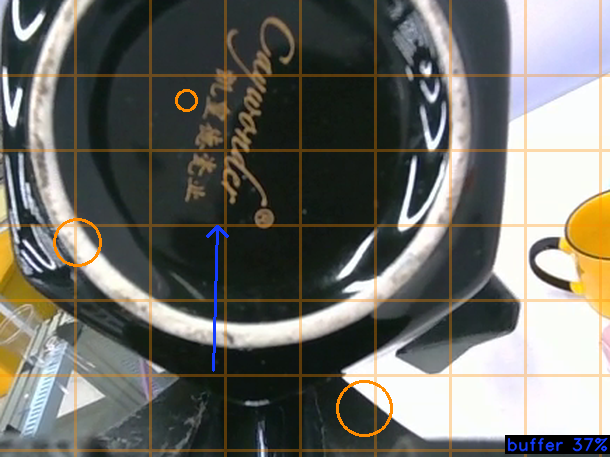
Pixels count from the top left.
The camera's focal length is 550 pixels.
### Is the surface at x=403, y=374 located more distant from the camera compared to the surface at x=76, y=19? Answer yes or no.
Yes.

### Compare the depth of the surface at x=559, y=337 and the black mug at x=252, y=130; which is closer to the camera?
black mug at x=252, y=130

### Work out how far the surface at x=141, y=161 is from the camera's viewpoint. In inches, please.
2.7

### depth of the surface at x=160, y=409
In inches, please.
3.4

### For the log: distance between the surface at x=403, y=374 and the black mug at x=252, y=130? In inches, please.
20.7

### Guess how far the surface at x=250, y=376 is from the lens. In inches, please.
2.7

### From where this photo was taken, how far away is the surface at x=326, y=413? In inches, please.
3.4

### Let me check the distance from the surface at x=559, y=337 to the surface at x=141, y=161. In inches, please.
20.4

